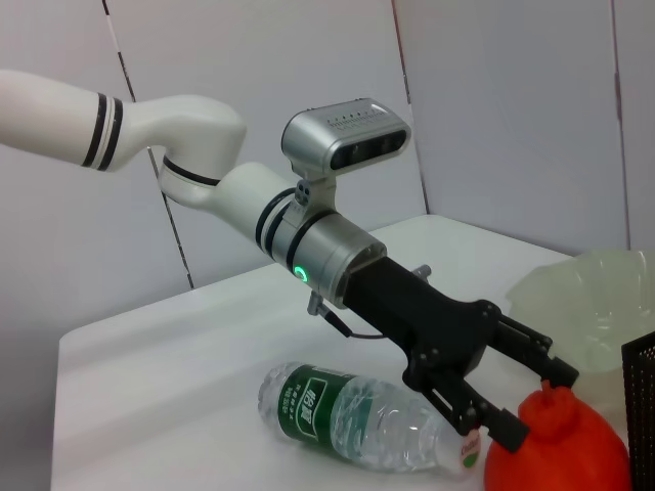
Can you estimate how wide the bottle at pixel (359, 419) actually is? 6.3 cm.
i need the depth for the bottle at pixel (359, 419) 44.1 cm.
